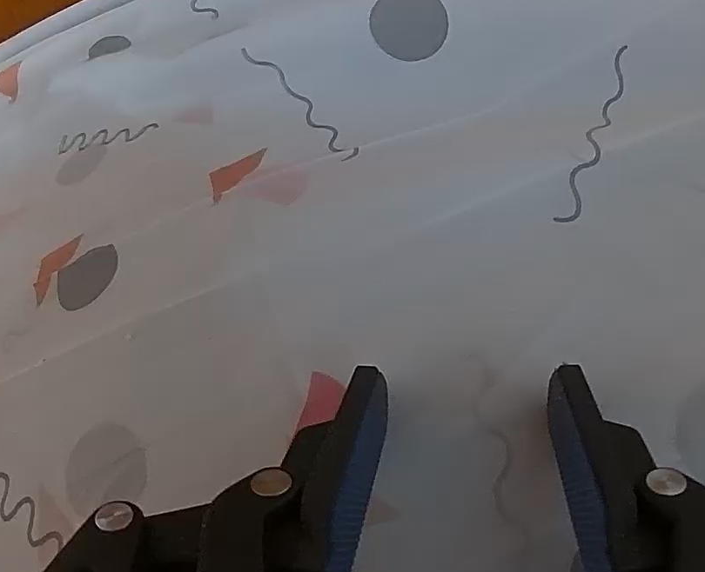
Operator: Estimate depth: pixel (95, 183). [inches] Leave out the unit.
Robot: 8.9
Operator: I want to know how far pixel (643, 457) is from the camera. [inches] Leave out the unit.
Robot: 3.1
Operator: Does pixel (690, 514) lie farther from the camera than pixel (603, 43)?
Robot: No
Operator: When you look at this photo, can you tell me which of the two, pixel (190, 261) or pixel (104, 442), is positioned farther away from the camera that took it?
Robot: pixel (190, 261)
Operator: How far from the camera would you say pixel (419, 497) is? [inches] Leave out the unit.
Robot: 4.5
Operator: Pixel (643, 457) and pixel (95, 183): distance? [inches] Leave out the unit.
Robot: 9.3
